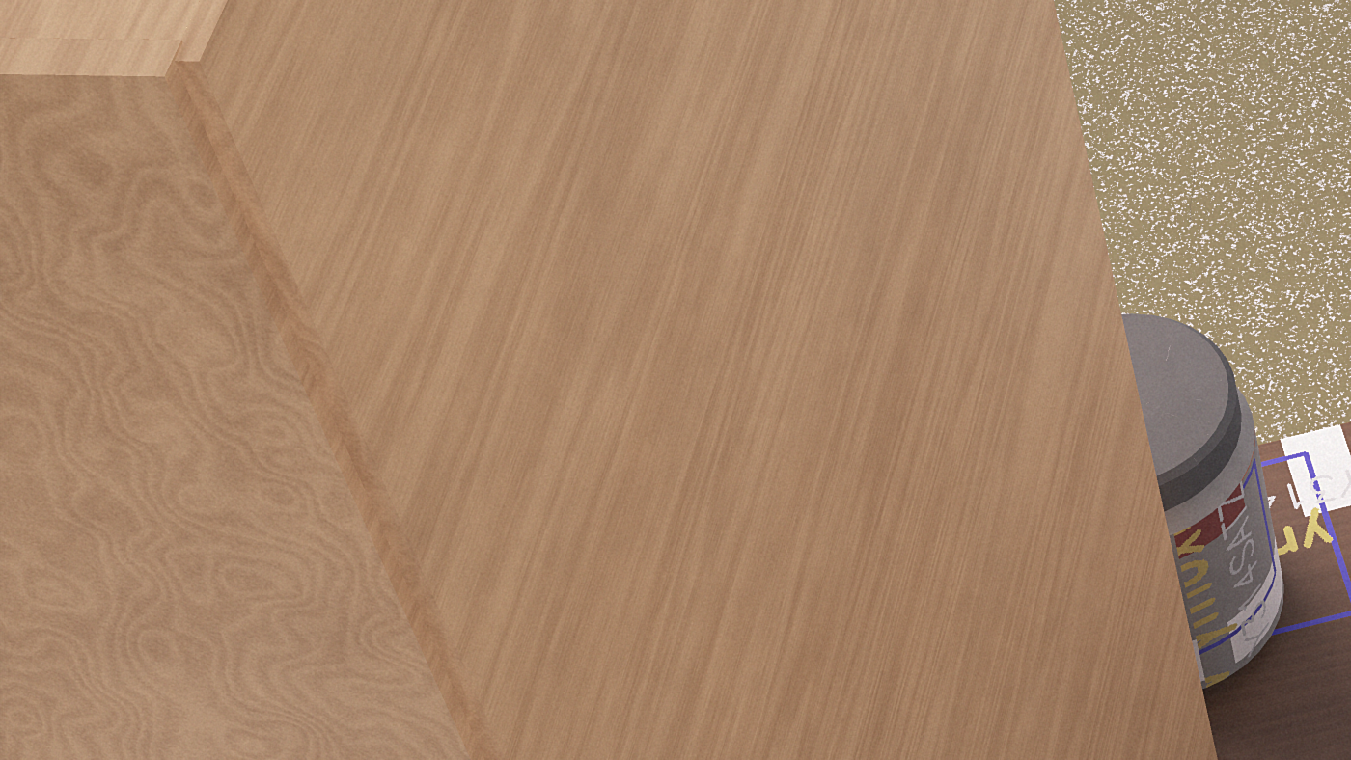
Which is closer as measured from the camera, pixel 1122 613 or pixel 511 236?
pixel 511 236

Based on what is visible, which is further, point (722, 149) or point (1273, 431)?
point (1273, 431)

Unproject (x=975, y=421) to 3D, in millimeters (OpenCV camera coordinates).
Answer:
(66, 9, 852)

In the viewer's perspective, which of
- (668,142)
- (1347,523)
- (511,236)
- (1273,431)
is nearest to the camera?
(511,236)

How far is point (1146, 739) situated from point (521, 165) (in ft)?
1.552

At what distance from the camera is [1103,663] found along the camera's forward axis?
0.976 meters

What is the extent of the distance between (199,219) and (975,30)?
35.6cm

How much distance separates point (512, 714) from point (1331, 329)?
1599 millimetres

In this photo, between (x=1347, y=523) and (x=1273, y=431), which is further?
(x=1273, y=431)

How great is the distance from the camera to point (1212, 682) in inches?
44.40

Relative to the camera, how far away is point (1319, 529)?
3.823 feet

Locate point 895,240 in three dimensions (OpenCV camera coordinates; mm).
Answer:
(45, -28, 788)

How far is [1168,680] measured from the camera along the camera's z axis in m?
1.049

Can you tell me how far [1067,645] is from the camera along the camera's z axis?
94.0 centimetres

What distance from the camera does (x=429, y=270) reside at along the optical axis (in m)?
0.565

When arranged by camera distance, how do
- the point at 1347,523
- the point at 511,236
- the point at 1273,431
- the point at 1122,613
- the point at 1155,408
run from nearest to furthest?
the point at 511,236
the point at 1122,613
the point at 1155,408
the point at 1347,523
the point at 1273,431

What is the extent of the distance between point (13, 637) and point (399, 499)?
0.265 feet

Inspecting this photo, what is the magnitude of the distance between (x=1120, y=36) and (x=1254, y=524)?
1.274 meters

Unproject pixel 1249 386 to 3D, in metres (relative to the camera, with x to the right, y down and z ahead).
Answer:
(0.315, 0.003, 2.137)

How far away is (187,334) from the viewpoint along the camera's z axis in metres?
0.531

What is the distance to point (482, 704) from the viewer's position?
1.937ft

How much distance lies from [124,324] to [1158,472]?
575 millimetres

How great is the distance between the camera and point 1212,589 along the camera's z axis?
1101 mm
